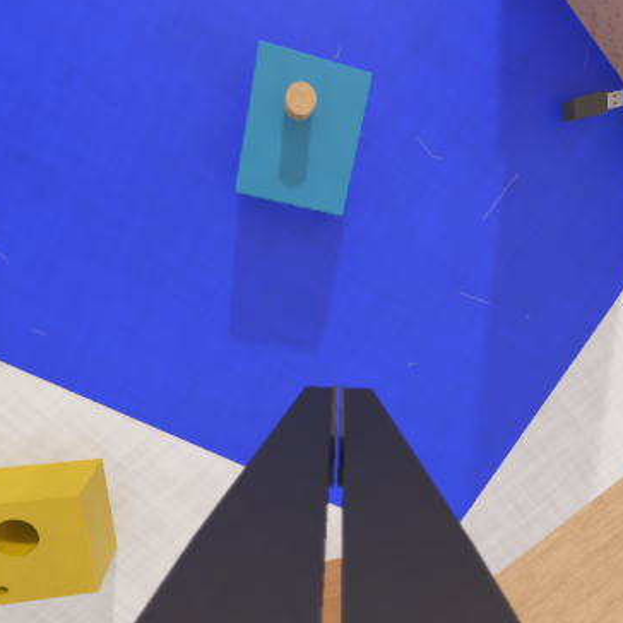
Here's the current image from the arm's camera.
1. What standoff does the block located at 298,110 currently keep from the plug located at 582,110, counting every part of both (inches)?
roughly 4.5 in
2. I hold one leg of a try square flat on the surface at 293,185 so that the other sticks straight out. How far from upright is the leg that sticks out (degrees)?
roughly 0 degrees
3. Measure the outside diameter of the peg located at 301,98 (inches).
roughly 0.5 in
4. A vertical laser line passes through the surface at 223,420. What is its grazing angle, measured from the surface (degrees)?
roughly 90 degrees
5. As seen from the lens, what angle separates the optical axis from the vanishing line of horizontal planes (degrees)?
roughly 76 degrees
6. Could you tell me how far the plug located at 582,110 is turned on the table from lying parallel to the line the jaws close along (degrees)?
roughly 15 degrees
